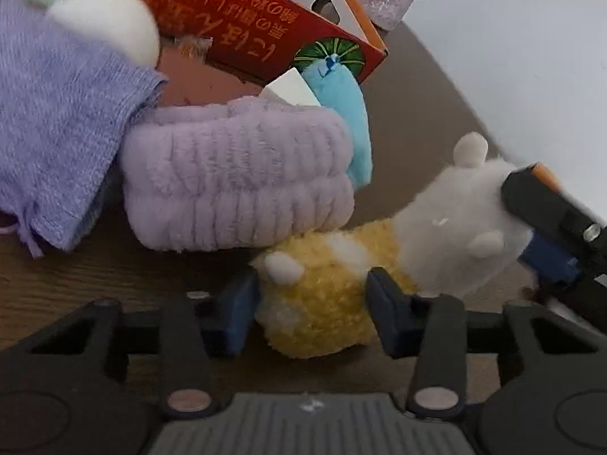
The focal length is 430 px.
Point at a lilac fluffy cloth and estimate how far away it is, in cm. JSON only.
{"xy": [246, 170], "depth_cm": 15.8}
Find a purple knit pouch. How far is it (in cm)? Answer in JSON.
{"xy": [29, 112], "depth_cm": 13.1}
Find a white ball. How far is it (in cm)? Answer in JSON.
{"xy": [108, 12], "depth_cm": 17.1}
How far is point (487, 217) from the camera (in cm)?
15.7
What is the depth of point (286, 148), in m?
0.165
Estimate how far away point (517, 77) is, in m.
0.679
